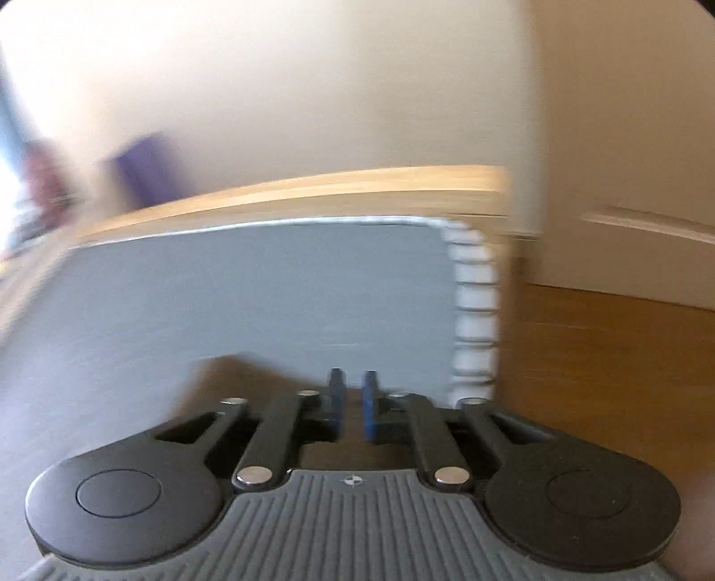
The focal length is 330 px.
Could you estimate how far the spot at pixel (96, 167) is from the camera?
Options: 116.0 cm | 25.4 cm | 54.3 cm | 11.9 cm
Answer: 116.0 cm
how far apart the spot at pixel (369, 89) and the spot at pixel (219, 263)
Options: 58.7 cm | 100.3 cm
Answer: 58.7 cm
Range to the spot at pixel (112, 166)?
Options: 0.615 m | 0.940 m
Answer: 0.940 m
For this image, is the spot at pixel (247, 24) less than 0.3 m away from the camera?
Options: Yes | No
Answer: No
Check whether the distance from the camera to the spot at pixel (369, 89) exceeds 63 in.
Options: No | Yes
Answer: No
